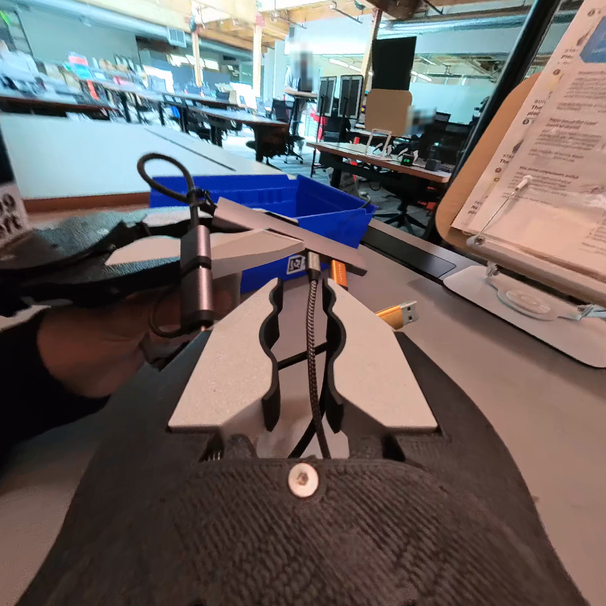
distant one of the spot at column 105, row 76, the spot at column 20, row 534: The spot at column 105, row 76
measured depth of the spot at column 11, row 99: 1.7m
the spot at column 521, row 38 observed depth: 0.5m
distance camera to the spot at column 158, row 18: 4.8m
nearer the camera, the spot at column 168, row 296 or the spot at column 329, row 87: The spot at column 168, row 296
